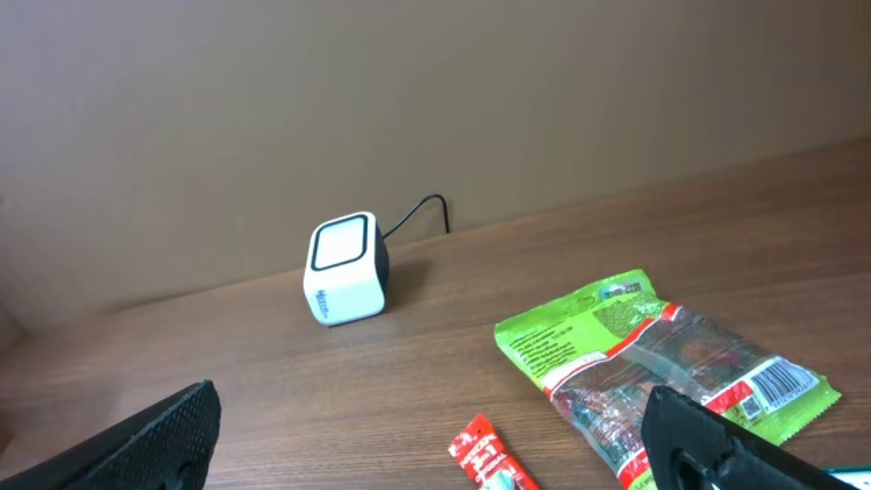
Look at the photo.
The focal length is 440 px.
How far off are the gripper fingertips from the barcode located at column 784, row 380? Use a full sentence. The barcode located at column 784, row 380 is located 0.264 m from the end effector's fingertips.
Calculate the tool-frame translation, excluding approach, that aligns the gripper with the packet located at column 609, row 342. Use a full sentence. Aligning the claw with the packet located at column 609, row 342 in the end effector's frame takes 0.127 m to the right and 0.125 m down.
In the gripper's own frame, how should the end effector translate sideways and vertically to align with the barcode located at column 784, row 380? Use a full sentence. The sideways and vertical offset from the gripper's axis to the barcode located at column 784, row 380 is 0.205 m to the right and 0.106 m down.
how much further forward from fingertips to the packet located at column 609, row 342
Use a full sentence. Measured along the approach axis, the fingertips are short of the packet located at column 609, row 342 by 0.188 m.
